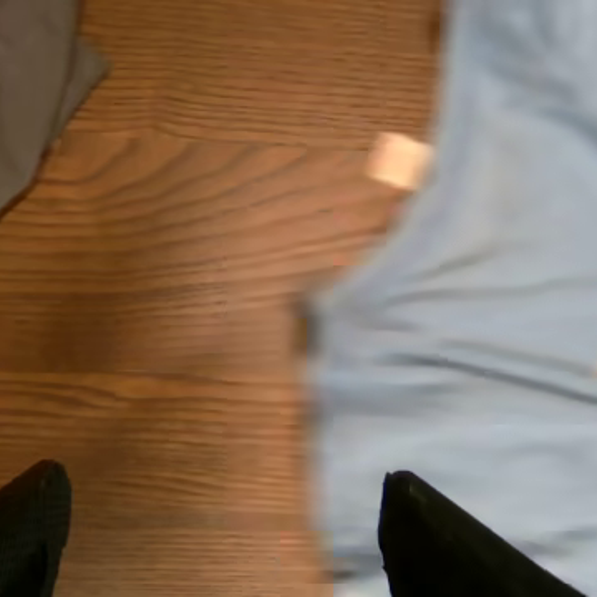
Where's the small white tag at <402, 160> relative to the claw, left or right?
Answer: right
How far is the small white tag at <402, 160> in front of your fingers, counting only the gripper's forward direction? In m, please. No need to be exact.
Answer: 0.22 m
